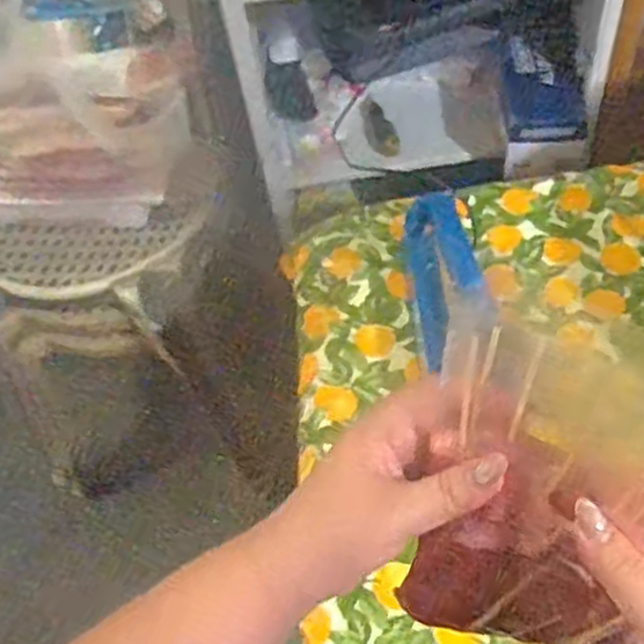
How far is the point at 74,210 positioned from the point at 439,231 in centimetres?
53.4

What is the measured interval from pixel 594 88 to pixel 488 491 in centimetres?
88.1

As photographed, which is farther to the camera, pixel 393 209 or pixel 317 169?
pixel 317 169

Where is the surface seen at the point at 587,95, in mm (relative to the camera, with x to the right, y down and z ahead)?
(373, -316, 1079)

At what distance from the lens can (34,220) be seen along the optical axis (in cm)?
116.0

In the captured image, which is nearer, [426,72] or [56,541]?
[426,72]

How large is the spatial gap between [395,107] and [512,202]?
0.305m

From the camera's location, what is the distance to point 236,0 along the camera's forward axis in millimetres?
945

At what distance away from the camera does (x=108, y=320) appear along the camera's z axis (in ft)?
3.994

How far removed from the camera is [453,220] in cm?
87.9

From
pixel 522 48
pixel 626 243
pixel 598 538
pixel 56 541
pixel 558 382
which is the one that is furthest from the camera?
pixel 56 541

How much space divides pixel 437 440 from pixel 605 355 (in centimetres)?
54.8

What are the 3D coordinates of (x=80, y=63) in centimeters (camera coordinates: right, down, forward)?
(-30.1, -32.8, 108.6)

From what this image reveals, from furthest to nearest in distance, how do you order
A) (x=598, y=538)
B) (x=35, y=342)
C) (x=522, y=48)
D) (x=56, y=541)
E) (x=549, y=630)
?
(x=56, y=541), (x=35, y=342), (x=522, y=48), (x=549, y=630), (x=598, y=538)

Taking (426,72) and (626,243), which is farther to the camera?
(426,72)

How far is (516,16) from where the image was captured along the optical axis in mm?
1101

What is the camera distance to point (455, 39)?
117.1cm

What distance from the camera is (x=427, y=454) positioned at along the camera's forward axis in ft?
1.217

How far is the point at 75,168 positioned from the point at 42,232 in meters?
0.115

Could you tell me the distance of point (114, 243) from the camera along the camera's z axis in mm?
1165

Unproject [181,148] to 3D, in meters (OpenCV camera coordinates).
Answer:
(-0.184, -0.233, 1.125)

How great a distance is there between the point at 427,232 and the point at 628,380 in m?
0.277

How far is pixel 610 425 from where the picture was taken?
0.799 metres
